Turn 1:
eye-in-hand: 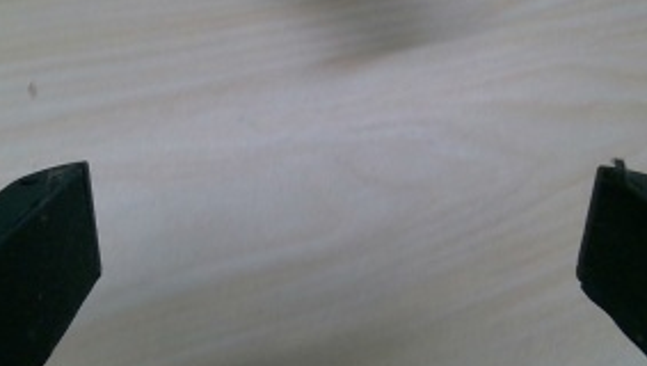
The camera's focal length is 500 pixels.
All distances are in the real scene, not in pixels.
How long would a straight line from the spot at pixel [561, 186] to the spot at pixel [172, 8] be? 14.7 centimeters.
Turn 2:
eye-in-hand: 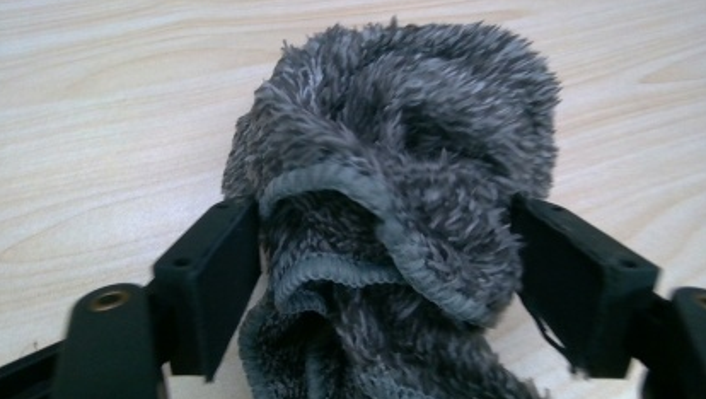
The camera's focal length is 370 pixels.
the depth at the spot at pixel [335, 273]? 7.4 centimeters.
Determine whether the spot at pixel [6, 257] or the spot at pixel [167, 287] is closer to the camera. The spot at pixel [167, 287].
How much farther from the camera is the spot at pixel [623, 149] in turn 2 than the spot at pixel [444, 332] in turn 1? 2.2 centimeters.
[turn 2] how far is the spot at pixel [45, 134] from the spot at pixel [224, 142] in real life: 7.2 centimeters.
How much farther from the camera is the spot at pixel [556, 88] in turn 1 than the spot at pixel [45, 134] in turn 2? 3.0 centimeters.
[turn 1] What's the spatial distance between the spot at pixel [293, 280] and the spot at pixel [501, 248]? 6.2 centimeters.
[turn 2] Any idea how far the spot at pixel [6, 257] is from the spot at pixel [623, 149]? 24.7 centimeters.
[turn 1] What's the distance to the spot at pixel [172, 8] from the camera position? 17.7 centimeters.
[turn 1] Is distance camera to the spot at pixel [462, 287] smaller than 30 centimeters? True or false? True.
